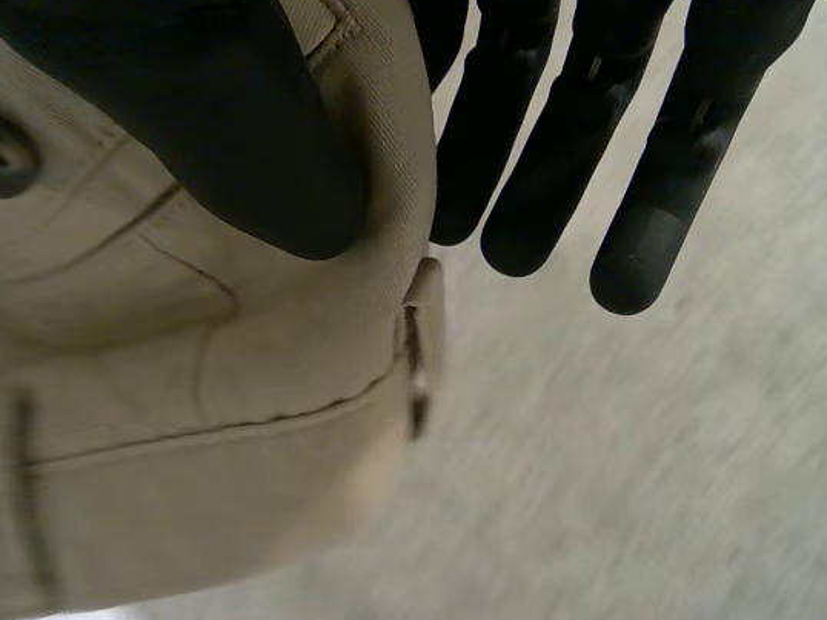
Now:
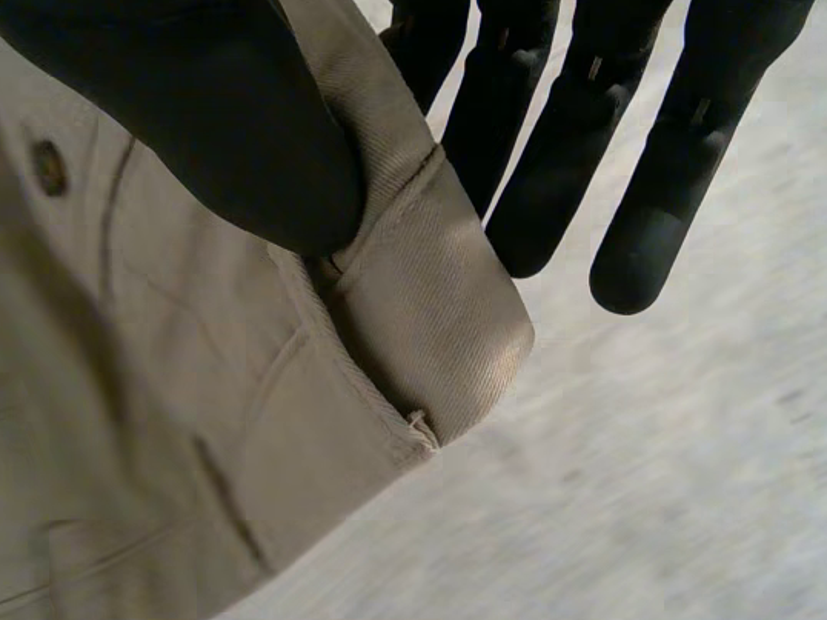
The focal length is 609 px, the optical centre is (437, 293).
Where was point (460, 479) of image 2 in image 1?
[570, 305]
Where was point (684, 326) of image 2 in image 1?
[809, 147]
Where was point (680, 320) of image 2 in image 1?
[805, 141]
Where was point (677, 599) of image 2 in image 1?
[782, 414]
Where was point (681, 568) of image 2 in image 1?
[789, 386]
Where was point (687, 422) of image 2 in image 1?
[806, 246]
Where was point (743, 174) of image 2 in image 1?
out of view
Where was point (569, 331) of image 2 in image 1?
hidden
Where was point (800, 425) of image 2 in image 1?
out of view
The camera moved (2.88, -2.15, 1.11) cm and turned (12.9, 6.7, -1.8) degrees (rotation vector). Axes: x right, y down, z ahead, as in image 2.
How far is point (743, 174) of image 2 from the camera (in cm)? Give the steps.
Same point in image 1: out of view, so can't triangulate
Estimated depth ≈ 50.2 cm
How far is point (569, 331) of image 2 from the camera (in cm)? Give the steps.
Same point in image 1: hidden, so can't triangulate
Estimated depth ≈ 46.8 cm
